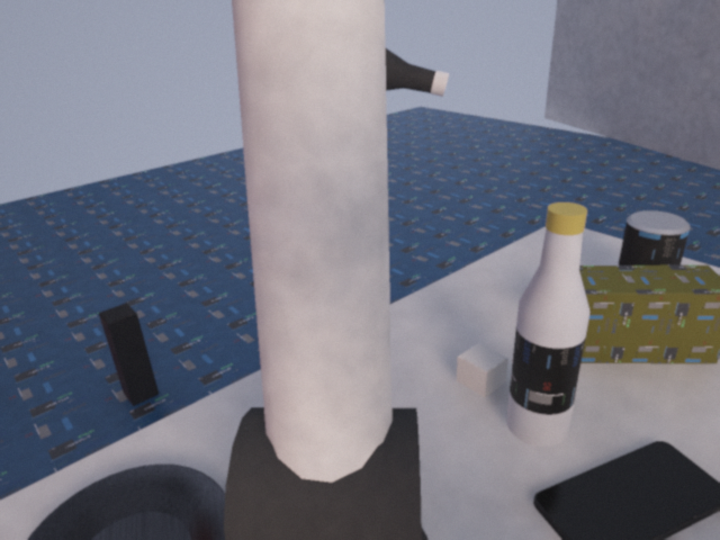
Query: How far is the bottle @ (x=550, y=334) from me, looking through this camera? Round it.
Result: 46 centimetres
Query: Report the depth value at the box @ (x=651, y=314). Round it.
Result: 59 centimetres
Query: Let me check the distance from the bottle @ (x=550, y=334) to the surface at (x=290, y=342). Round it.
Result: 26 centimetres
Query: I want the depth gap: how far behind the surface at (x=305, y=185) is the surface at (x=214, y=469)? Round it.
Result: 24 centimetres
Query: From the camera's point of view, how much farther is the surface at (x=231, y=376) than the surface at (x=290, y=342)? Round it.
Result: 179 centimetres
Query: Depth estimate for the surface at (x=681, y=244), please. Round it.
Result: 69 centimetres
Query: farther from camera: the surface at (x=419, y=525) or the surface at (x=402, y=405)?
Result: The surface at (x=402, y=405)
